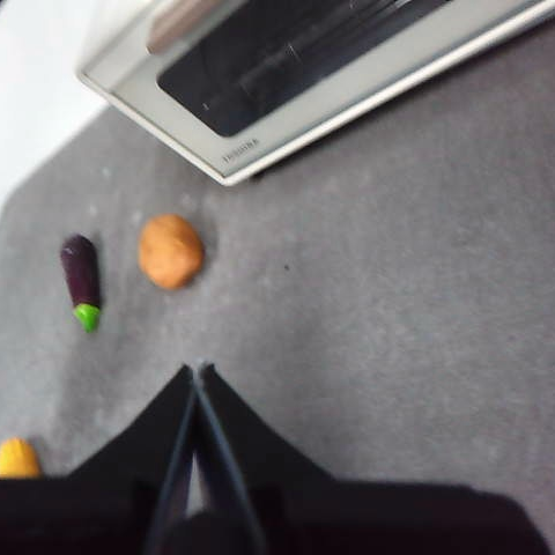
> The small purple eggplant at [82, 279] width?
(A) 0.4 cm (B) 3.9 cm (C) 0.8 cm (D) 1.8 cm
(B) 3.9 cm
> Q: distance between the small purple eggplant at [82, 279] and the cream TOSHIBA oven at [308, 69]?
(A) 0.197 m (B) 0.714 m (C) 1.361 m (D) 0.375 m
(D) 0.375 m
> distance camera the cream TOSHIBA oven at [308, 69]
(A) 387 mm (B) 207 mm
(A) 387 mm
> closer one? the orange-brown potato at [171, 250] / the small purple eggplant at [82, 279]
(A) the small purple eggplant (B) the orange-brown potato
(B) the orange-brown potato
